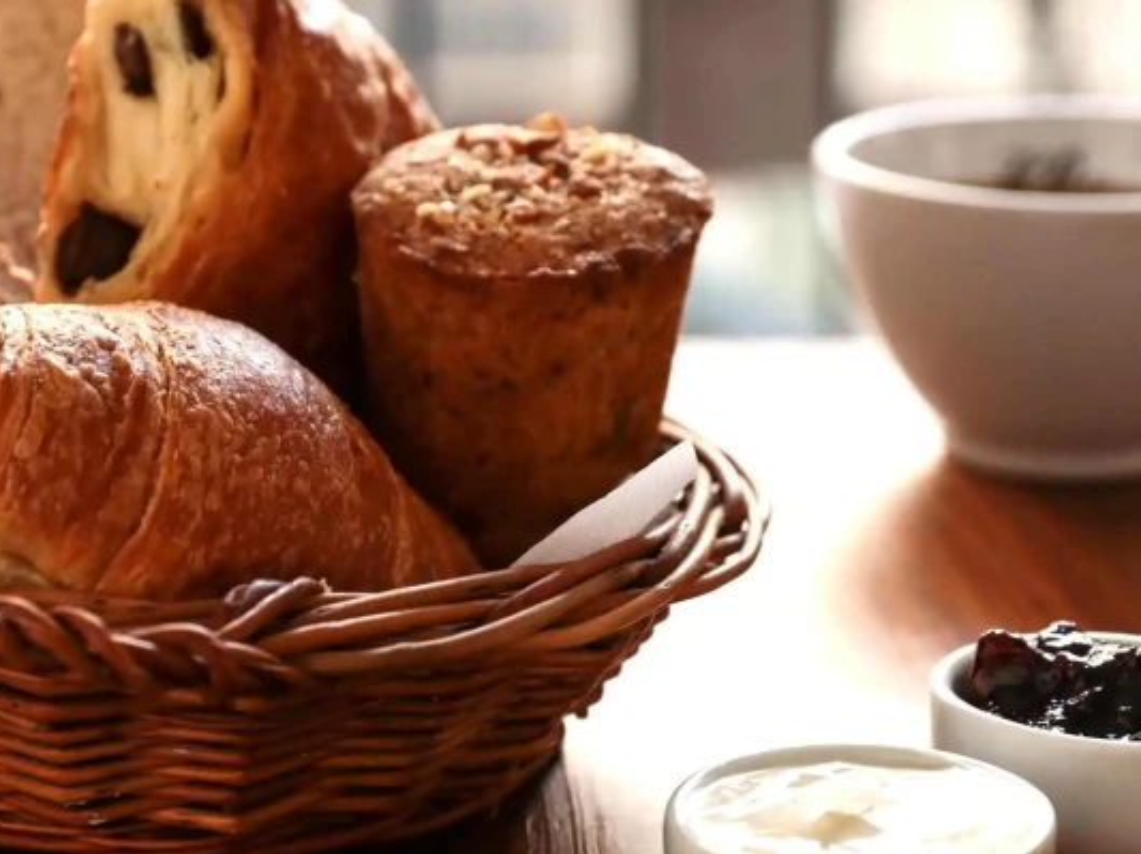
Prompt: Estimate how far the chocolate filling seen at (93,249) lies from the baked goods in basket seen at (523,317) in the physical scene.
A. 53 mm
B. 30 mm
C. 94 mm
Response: C.

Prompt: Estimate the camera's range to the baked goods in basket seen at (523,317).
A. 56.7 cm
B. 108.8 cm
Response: A.

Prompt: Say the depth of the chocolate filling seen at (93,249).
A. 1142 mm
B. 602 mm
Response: B.

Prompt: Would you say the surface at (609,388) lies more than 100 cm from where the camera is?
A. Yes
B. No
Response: B.

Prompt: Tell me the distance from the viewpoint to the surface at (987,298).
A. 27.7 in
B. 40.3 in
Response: A.

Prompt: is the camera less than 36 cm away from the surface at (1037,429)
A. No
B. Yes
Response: A.

